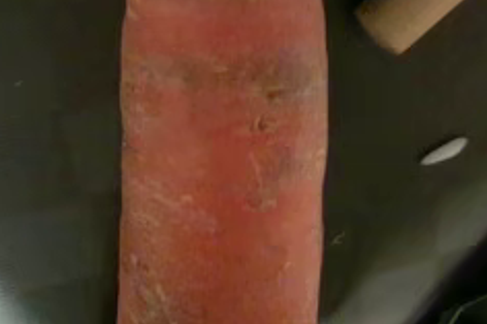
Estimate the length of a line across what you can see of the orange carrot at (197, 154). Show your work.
True size ≈ 2.3 cm
Endpoints: (123, 153), (325, 156)
Size in pixels = √((325 − 123)² + (156 − 153)²) = 202 px
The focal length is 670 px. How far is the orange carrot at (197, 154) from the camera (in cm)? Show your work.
Distance = focal length × true size / size in pixels = 670 × 2.3 / 202 = 7.6 cm
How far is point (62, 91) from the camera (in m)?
0.079
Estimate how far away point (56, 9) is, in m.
0.075
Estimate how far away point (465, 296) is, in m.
0.112
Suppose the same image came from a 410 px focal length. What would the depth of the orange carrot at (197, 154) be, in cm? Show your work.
Distance = focal length × true size / size in pixels = 410 × 2.3 / 202 = 4.7 cm
